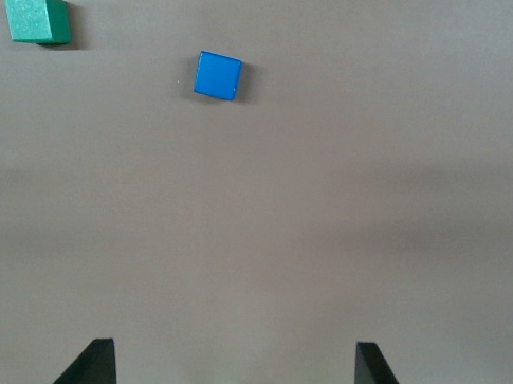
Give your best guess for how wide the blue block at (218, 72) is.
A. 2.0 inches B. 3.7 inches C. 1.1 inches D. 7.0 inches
A
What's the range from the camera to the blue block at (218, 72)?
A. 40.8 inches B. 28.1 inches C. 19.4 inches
C
